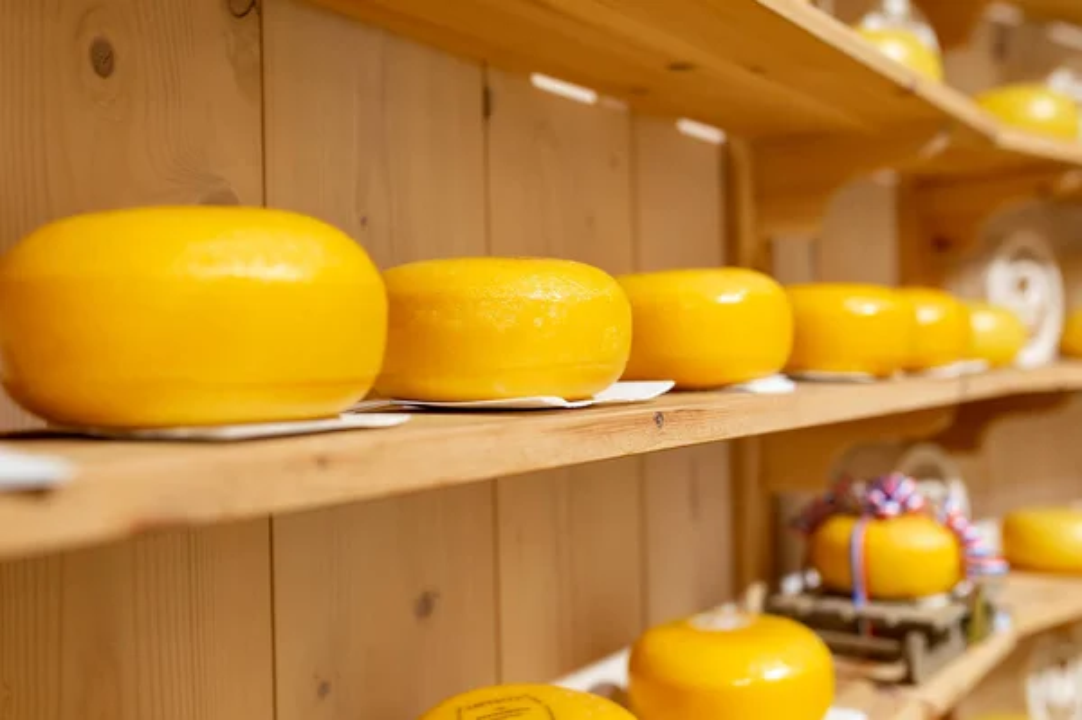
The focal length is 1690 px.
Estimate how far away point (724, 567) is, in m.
1.466
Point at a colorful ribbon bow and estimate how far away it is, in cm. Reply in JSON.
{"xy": [893, 506], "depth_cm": 141.0}
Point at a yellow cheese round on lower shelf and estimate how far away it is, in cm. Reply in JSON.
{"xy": [504, 331], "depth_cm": 92.5}
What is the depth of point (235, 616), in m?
1.027
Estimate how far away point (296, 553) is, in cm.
106.1
